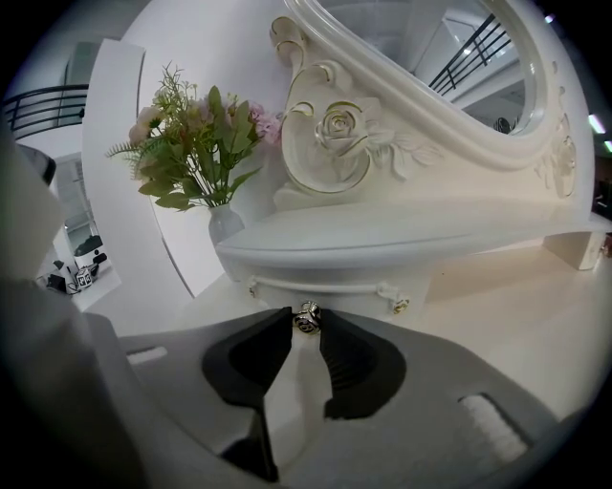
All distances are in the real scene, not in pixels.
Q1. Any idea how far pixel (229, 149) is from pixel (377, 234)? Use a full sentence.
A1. The distance of pixel (229, 149) from pixel (377, 234) is about 206 mm.

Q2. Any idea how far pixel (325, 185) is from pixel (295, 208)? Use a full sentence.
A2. The distance of pixel (325, 185) from pixel (295, 208) is about 57 mm.

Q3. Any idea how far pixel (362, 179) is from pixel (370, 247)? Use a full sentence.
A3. The distance of pixel (362, 179) from pixel (370, 247) is about 130 mm.

